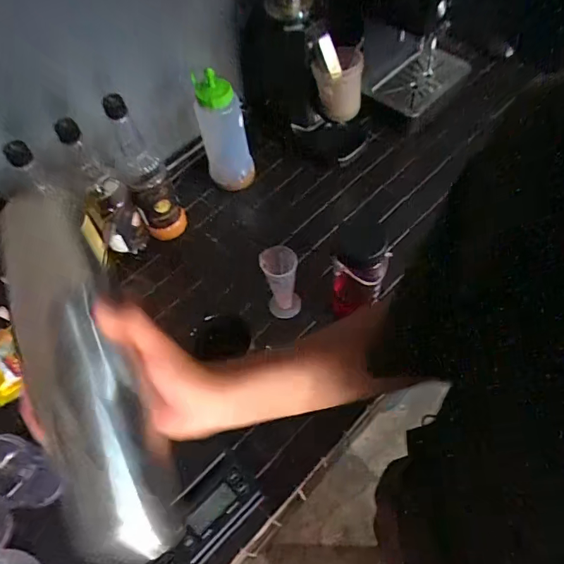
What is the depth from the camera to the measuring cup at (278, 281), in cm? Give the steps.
Edges: (274, 246), (291, 318)
Physical size parallel to the image plane ≈ 11.6 cm
Size in pixels = sqrt((291 - 274)^2 + (318 - 246)^2) = 74 px
Focal length ≈ 450 px
Depth = focal length * physical size / size in pixels = 450 * 11.6 / 74 = 70.5 cm
